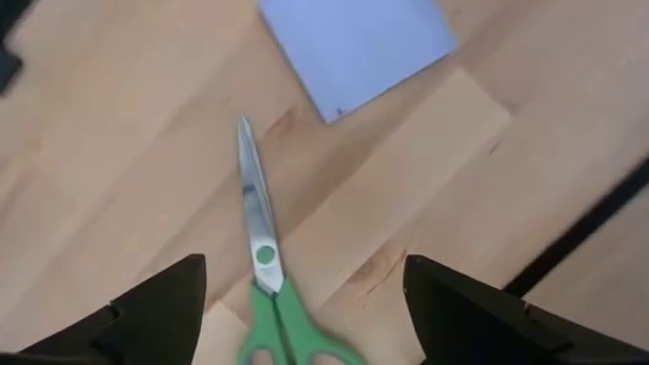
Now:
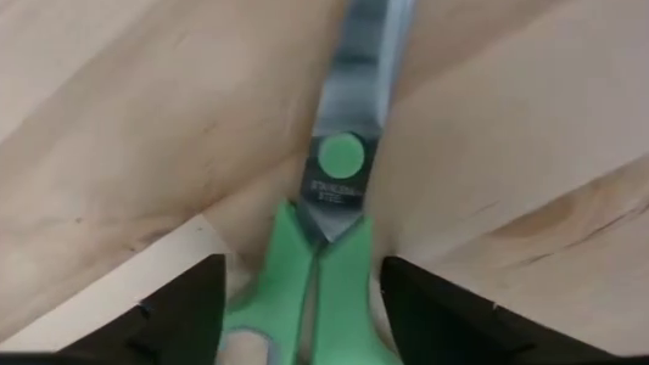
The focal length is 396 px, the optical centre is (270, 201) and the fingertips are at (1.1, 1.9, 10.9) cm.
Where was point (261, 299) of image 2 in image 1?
[252, 331]
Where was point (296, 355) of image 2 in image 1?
[287, 357]
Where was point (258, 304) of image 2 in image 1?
[256, 333]
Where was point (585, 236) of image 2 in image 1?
[386, 275]
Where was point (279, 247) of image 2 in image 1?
[254, 306]
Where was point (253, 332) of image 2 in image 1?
[261, 349]
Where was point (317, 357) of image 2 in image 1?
[295, 353]
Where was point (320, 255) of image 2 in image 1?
[274, 298]
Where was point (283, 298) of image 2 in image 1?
[266, 326]
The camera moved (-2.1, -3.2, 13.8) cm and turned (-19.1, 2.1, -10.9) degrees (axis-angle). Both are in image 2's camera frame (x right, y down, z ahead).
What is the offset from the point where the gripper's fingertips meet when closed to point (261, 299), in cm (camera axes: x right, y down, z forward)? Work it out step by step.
Same point in image 1: (252, 331)
Lens distortion: small
With the camera's turn undone = (252, 331) rotated by (19.1, -2.1, 10.9) degrees = (228, 189)
Disparity in y = 189 - 299 = -110 px
Pixels from centre = 189 - 201 = -12 px
Depth = (focal length · move down - pixels from centre · move ahead) / disparity = (396 · (-3.2) - (-12) · 13.8) / (-110) = (-1267.2 - (-165.6)) / (-110) = -1101.6 / (-110) = 10.0 cm
Right of the camera = (x - centre x) · depth / focal length = (261 - 270) · 10.0 / 396 = -0.2 cm
Down from the camera = (y - centre y) · depth / focal length = (299 - 201) · 10.0 / 396 = 2.5 cm
From the fingertips = (right, down, depth) - fingertips = (-0.2, 2.5, 10.0) - (1.1, 1.9, 10.9) = (-1.3, 0.6, -0.9) cm
Between the fingers? yes
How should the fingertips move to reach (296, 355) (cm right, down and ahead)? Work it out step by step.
Same point in image 1: (287, 357)
Lens distortion: small
With the camera's turn undone = (287, 357) rotated by (19.1, -2.1, 10.9) degrees = (256, 217)
Disparity in y = 217 - 355 = -138 px
Pixels from centre = 217 - 201 = 16 px
Depth = (focal length · move down - pixels from centre · move ahead) / disparity = (396 · (-3.2) - 16 · 13.8) / (-138) = (-1267.2 - 220.8) / (-138) = -1488 / (-138) = 10.8 cm
Right of the camera = (x - centre x) · depth / focal length = (296 - 270) · 10.8 / 396 = 0.7 cm
Down from the camera = (y - centre y) · depth / focal length = (355 - 201) · 10.8 / 396 = 4.2 cm
From the fingertips = (right, down, depth) - fingertips = (0.7, 4.2, 10.8) - (1.1, 1.9, 10.9) = (-0.4, 2.3, -0.1) cm
Between the fingers? no
